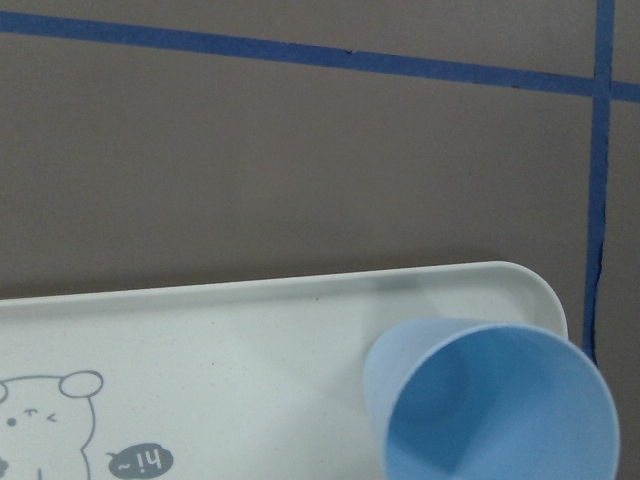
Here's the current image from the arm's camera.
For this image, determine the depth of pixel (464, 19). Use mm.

Its depth is about 233 mm.

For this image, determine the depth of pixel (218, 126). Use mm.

Its depth is about 220 mm.

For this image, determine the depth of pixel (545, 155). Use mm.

Its depth is about 236 mm.

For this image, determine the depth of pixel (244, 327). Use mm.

Its depth is about 218 mm.

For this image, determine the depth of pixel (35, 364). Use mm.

Its depth is about 208 mm.

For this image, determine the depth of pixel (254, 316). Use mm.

Its depth is about 219 mm.

